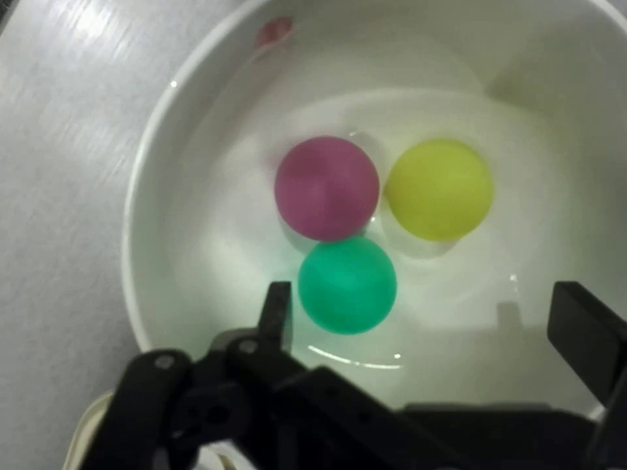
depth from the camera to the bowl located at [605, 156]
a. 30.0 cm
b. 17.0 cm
b. 17.0 cm
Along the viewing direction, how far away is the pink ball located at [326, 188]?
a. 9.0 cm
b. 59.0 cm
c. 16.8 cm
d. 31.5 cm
c. 16.8 cm
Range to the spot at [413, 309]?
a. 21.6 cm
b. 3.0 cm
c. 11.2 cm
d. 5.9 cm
a. 21.6 cm
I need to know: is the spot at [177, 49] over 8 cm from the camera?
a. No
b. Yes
b. Yes
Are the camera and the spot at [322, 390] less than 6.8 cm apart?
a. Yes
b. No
b. No
